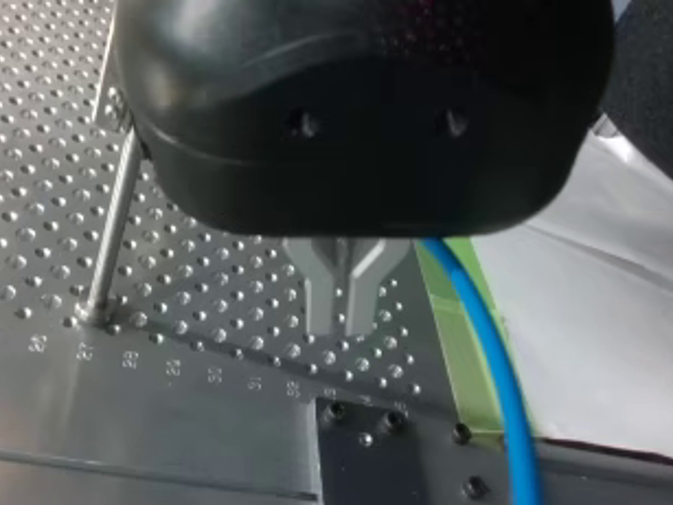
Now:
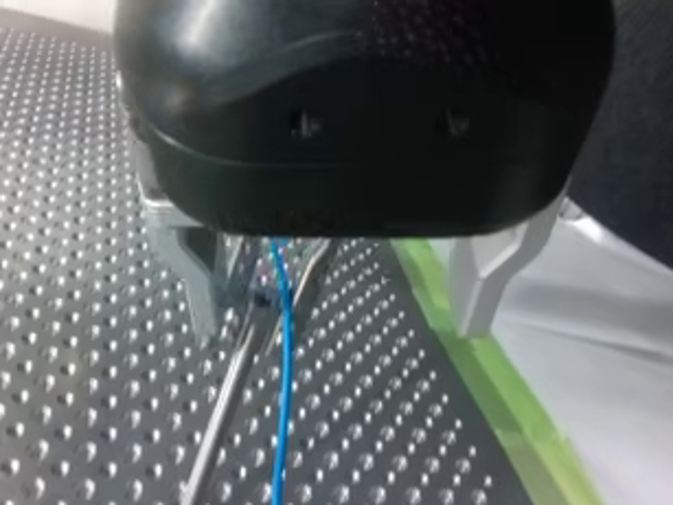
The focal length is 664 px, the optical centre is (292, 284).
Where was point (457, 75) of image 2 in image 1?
on the gripper
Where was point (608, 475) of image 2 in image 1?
[532, 352]
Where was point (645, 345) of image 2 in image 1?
[628, 257]
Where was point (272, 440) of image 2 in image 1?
[205, 260]
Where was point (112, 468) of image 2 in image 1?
[49, 253]
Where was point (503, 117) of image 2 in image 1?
on the gripper
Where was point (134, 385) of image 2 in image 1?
[88, 194]
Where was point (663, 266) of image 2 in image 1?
out of view
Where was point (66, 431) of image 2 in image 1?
[15, 217]
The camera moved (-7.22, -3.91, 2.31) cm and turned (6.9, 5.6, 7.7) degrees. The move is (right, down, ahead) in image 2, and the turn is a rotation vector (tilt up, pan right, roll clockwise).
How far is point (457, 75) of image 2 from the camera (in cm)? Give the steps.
Match in image 1: it moves with the camera, so can't triangulate
Estimated depth ≈ 7.6 cm
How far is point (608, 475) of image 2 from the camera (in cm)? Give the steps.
Match in image 1: (532, 352)
Lens distortion: small
Corrected for the turn = (532, 352) rotated by (-6.9, -5.6, -7.7) degrees = (476, 402)
Parallax in x = 476 - 608 = -132 px
Pixels from centre = 476 - 292 = 184 px
Depth = (focal length × move right - pixels from centre × move ahead) / parallax = (664 × (-7.22) - 184 × 2.31) / (-132) = (-4794.08 - 425.04) / (-132) = -5219.12 / (-132) = 39.5 cm
